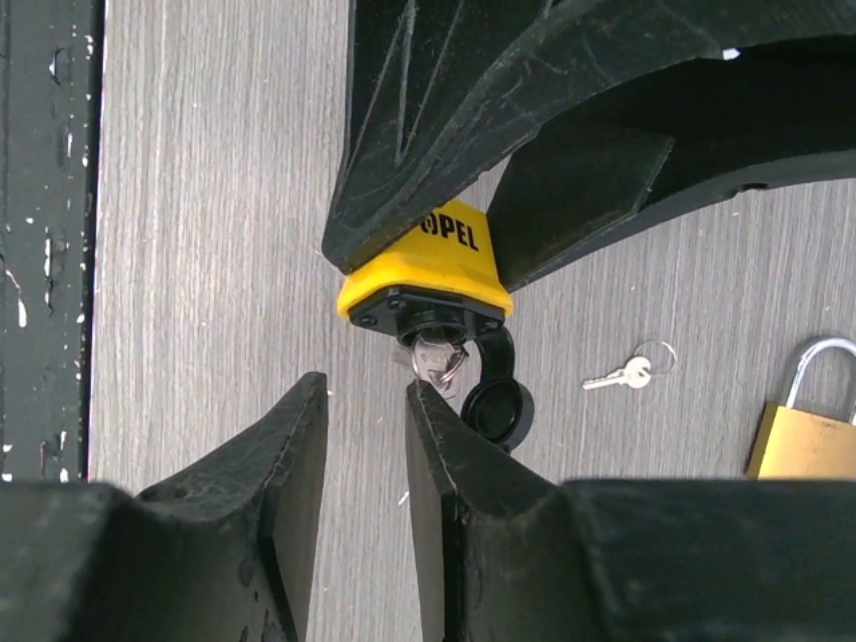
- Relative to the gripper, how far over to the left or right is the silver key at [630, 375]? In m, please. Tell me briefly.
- Just about 0.156 m to the right.
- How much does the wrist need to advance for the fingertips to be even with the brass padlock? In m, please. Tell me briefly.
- 0.084 m in the pointing direction.
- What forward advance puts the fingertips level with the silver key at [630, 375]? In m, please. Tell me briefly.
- Roughly 0.115 m ahead of the tips.
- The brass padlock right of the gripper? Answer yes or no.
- yes
